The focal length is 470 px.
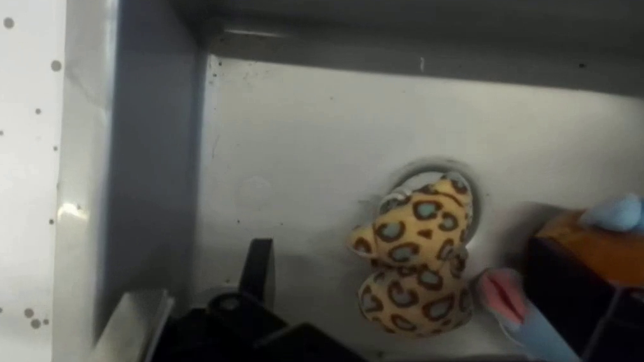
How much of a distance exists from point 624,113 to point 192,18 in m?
0.180

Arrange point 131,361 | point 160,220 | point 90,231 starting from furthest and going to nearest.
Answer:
point 160,220 → point 90,231 → point 131,361

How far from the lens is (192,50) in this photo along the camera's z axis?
19.4 cm

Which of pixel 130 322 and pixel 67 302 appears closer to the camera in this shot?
pixel 130 322

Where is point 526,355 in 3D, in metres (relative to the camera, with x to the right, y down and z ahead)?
(0.087, 0.074, 0.195)

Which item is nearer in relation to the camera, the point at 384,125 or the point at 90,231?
the point at 90,231

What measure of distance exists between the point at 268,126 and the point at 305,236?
50mm

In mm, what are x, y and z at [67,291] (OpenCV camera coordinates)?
(-81, 35, 149)

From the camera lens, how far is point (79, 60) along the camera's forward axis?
14.3 centimetres

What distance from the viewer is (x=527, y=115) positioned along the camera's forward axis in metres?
0.196

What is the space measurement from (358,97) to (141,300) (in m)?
0.124

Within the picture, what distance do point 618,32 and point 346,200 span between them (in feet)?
0.393

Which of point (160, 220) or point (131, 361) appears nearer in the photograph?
point (131, 361)

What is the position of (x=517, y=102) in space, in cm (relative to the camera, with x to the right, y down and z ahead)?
(8.1, -3.3, 19.5)

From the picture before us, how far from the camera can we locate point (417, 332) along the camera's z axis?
0.181 m

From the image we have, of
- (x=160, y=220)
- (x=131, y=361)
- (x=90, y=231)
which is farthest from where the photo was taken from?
(x=160, y=220)

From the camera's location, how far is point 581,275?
12.8 cm

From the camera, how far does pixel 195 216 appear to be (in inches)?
8.12

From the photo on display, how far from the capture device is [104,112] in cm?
14.3

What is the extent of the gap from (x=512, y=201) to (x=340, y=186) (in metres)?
0.074

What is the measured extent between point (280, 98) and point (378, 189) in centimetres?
5.8

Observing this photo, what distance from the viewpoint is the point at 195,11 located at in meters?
0.187

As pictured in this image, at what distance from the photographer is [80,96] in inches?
5.64
